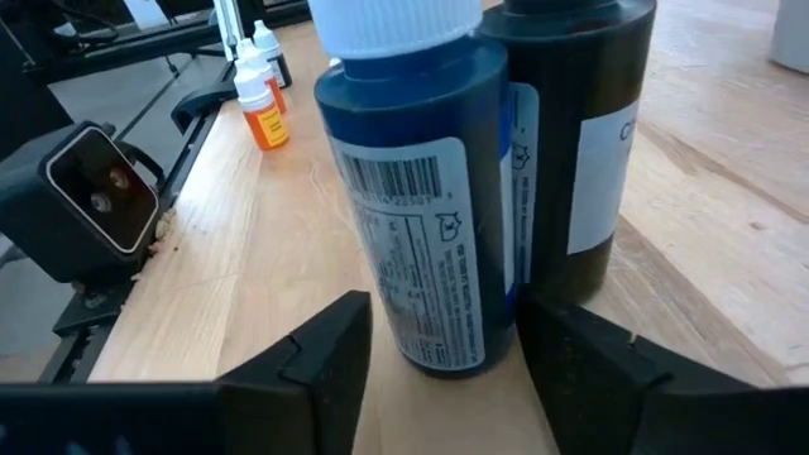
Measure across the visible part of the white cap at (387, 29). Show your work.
Physical span ≈ 2.4 cm
Endpoints: (317, 29), (473, 29)
Apparent span = 473 − 317 = 156 px
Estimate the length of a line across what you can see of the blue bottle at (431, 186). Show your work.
Physical span ≈ 3.1 cm
Endpoints: (348, 191), (511, 182)
Apparent span = √((511 − 348)² + (191 − 182)²) = 163 px
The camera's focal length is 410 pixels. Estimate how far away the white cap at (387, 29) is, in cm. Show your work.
Depth = focal length × physical span ÷ apparent span = 410 × 2.4 ÷ 156 = 6.3 cm
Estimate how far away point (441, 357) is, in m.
0.10
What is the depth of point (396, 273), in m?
0.09
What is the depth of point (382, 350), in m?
0.12
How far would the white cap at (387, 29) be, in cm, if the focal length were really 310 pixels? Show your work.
Depth = focal length × physical span ÷ apparent span = 310 × 2.4 ÷ 156 = 4.8 cm
